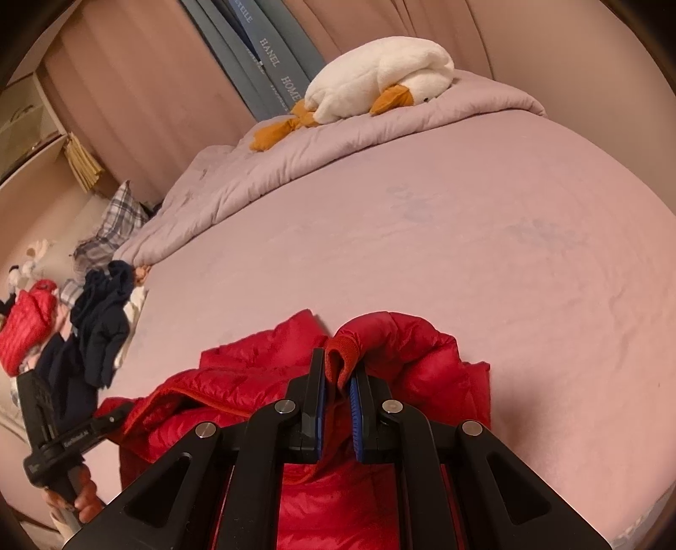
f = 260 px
Operator: distance from camera to the spot at pixel column 260, row 358 in cm?
Robot: 29.1cm
Operator: What distance separates the spot at pixel column 282, row 129 from the camera in cm?
Robot: 82.7cm
Operator: How far back from the lens is the spot at pixel column 517, row 429 in cm?
Robot: 15.3cm
Operator: Is the spot at pixel column 523, row 303 less than 29cm from the camera? True or false?
Robot: true
Operator: Looking at this photo, would you say the spot at pixel column 513, row 151 is nearer to the camera than the spot at pixel column 309, row 128? True or false?
Robot: true
Operator: If I'm looking through this camera, how far away is the spot at pixel column 251, row 99 in cm?
Robot: 99.2cm
Operator: distance the spot at pixel column 309, row 128 and the spot at pixel column 513, row 151
Report lengths in cm.
Robot: 59.8cm
